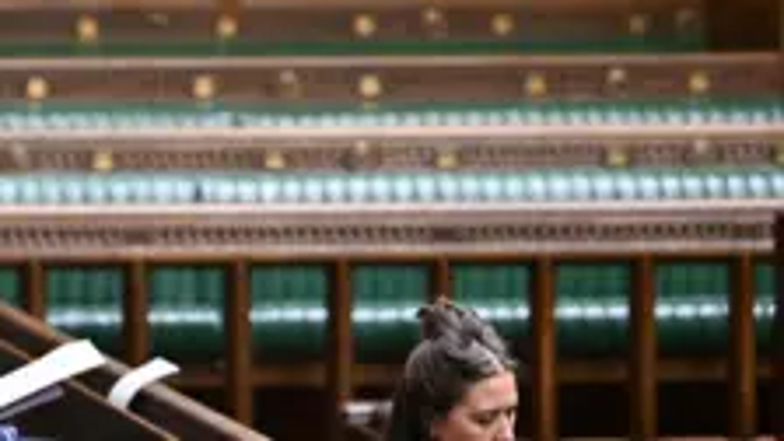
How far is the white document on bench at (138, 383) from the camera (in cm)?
1285.2
